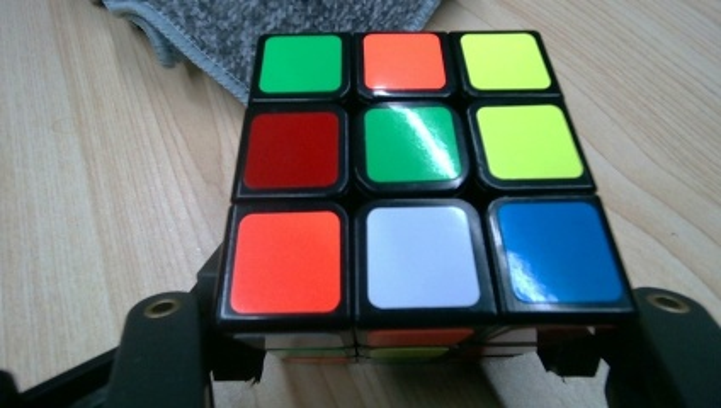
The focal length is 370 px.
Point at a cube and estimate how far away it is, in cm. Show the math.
Pixel: (415, 170)
Edges: (364, 147), (461, 147)
Apparent size = 461 - 364 = 97 px
Physical size ≈ 1.8 cm
Depth = focal length × physical size / apparent size = 370 × 1.8 / 97 = 6.9 cm
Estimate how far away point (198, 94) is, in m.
0.14
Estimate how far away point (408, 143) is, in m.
0.07
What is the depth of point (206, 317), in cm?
6.9
